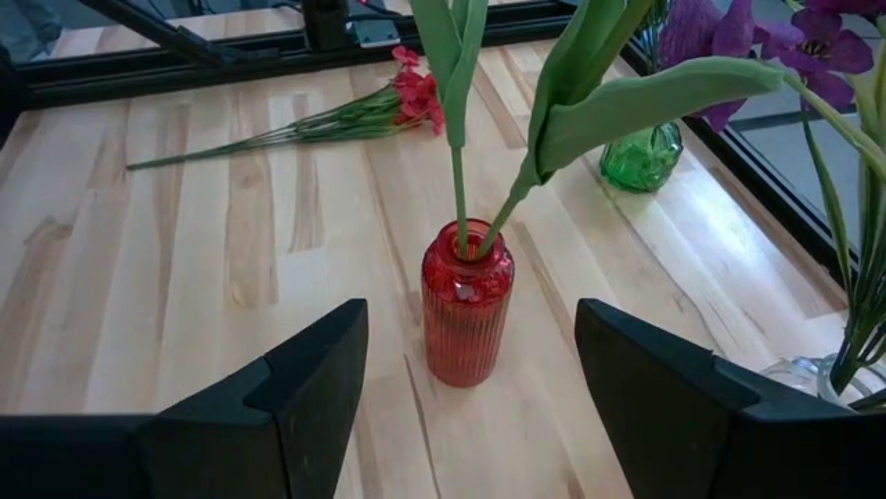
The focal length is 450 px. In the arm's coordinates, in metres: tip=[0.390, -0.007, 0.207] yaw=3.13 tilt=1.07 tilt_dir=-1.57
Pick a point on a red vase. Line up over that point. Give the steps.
Red vase: pixel (465, 300)
Going straight down, the gripper lands: below the image
Gap right in the image ≈ -0.001 m
Gap up in the image ≈ 0.074 m
Image right, in the arm's axes = (cos(yaw), sin(yaw)) = (cos(3.13), sin(3.13)) = (-1.000, 0.012)
Image up, in the arm's axes = (-sin(yaw), cos(yaw)) = (-0.012, -1.000)
Move = gap right × image right + gap up × image up = -0.001 × (-1.000, 0.012) + 0.074 × (-0.012, -1.000) = (0.000, -0.074) m
New position = tip + move = (0.390, -0.007) + (0.000, -0.074) = (0.390, -0.081) m
Length of the move = √(0.000² + (-0.074)²) = 0.074 m
Lined up before moving (within 0.02 m)? 0.074 ≥ 0.02, so no
